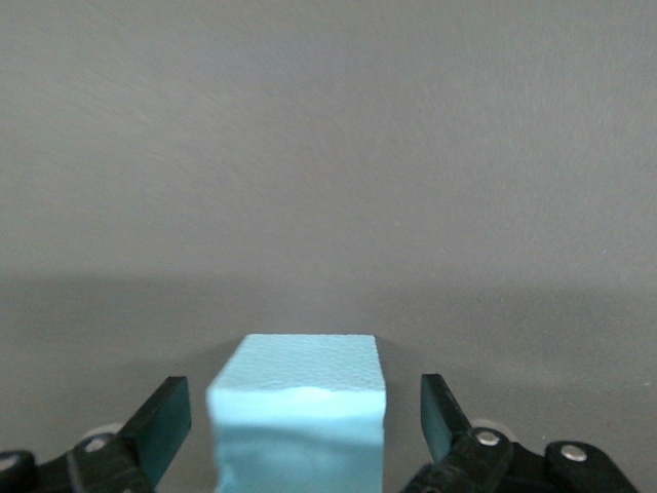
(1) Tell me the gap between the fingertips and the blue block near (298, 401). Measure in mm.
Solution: 35 mm
